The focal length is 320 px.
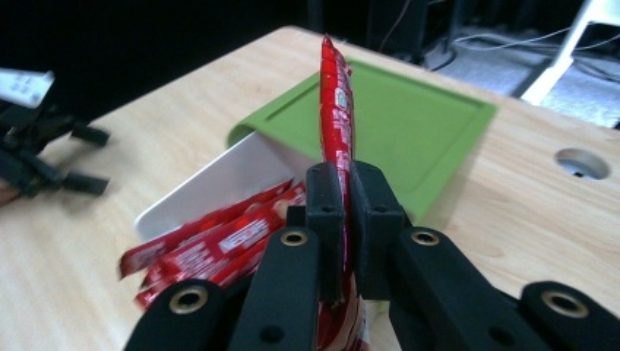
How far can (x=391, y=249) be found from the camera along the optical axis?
0.249 ft

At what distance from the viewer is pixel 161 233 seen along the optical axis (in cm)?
21.1

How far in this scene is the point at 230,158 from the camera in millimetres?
230

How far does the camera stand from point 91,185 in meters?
0.345

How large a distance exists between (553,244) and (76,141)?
1.921 feet

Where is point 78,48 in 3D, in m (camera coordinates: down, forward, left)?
(-0.319, 0.798, 0.585)

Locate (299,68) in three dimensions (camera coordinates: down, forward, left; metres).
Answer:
(-0.185, 0.549, 0.018)

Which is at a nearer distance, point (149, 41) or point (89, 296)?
point (89, 296)

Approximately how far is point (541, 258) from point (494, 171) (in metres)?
0.106

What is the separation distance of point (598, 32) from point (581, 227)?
2.018 metres

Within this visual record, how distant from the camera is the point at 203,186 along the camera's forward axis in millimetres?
223

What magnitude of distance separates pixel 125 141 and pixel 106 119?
78 millimetres

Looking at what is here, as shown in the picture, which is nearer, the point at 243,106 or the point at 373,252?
the point at 373,252

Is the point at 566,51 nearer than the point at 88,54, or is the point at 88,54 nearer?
the point at 88,54

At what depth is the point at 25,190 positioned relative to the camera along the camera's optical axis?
0.988 ft

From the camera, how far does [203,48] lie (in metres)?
1.091

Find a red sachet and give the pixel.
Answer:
(337, 110)

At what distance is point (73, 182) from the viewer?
1.096 feet
